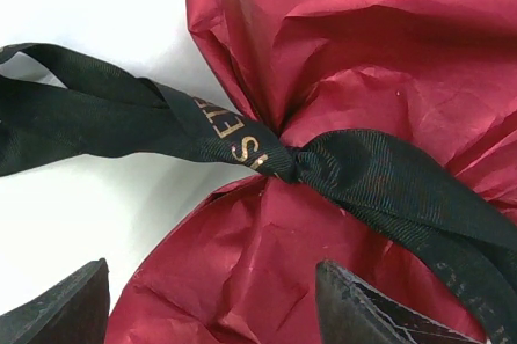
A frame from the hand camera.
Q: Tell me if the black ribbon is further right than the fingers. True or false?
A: false
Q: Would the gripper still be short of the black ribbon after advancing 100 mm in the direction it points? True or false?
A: false
